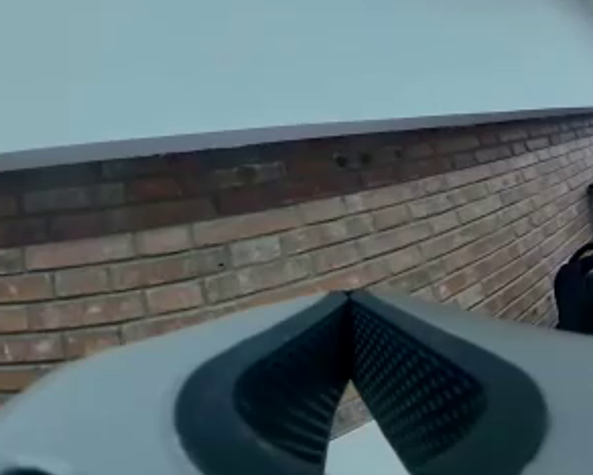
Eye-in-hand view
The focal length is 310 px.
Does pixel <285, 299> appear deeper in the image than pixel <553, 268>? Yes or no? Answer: No
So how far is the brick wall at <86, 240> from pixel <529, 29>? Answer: 193.1 cm
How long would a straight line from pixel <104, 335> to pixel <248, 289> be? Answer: 30.3 cm
